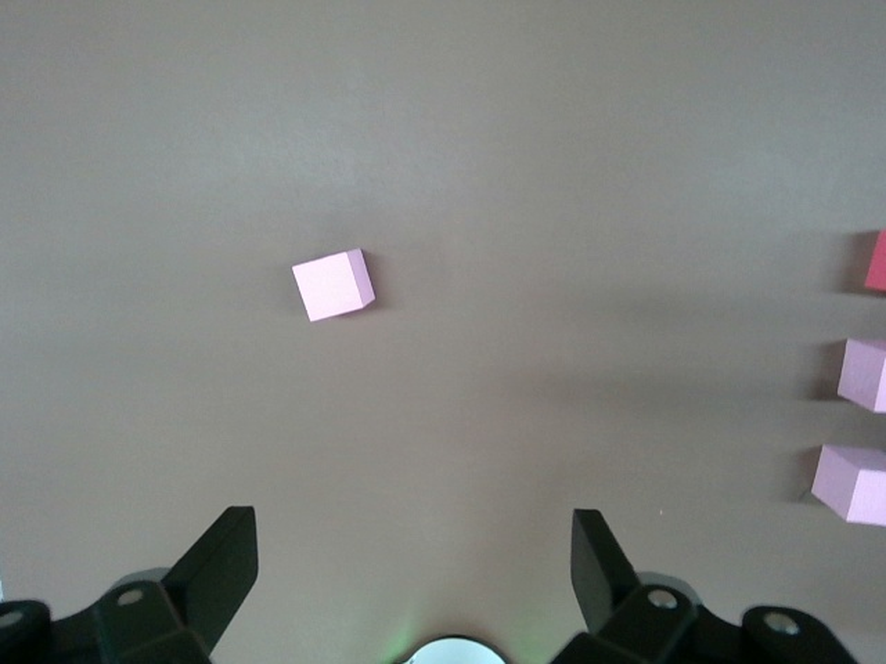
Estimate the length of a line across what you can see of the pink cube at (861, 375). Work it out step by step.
Physical span ≈ 6.7 cm
Edges: (861, 340), (861, 406)
Span in pixels = 406 - 340 = 66 px
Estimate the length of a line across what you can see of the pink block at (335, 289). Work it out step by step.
Physical span ≈ 6.0 cm
Edges: (326, 258), (342, 313)
Span in pixels = √((342 - 326)² + (313 - 258)²) = 57 px
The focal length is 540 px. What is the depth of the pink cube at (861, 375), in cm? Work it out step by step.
Depth = focal length · physical span / span in pixels = 540 · 6.7 / 66 = 54.8 cm
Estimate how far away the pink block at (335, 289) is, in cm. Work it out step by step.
Depth = focal length · physical span / span in pixels = 540 · 6.0 / 57 = 56.8 cm
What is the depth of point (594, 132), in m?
0.556
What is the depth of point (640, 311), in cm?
59.0
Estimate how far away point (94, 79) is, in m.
0.593
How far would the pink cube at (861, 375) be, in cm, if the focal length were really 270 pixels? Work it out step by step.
Depth = focal length · physical span / span in pixels = 270 · 6.7 / 66 = 27.4 cm
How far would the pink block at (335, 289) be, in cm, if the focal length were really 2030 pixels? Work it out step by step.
Depth = focal length · physical span / span in pixels = 2030 · 6.0 / 57 = 213.7 cm
